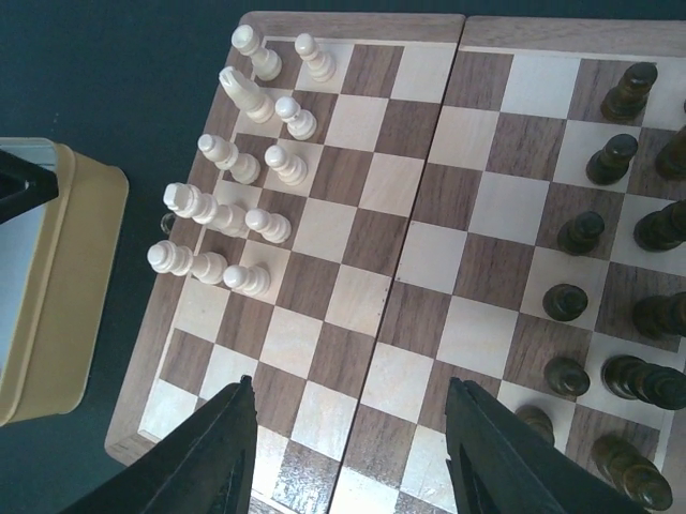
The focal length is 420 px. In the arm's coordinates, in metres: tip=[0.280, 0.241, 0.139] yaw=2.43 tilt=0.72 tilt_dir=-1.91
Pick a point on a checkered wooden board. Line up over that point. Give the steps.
Checkered wooden board: at (301, 337)
Where the gripper would land: (419, 374)
Offset right in the picture ≈ -0.060 m
Offset up in the picture ≈ 0.017 m
Picture right, in the arm's axes = (cos(yaw), sin(yaw)) = (cos(2.43), sin(2.43)) = (-0.757, 0.653)
Picture up, in the arm's axes = (-sin(yaw), cos(yaw)) = (-0.653, -0.757)
Move = offset right × picture right + offset up × picture up = -0.060 × (-0.757, 0.653) + 0.017 × (-0.653, -0.757) = (0.034, -0.052) m
Target = tip + move = (0.280, 0.241) + (0.034, -0.052) = (0.314, 0.189) m
Length of the move = √(0.034² + (-0.052)²) = 0.062 m
Lined up before the move (within 0.02 m)? 0.062 ≥ 0.02, so no
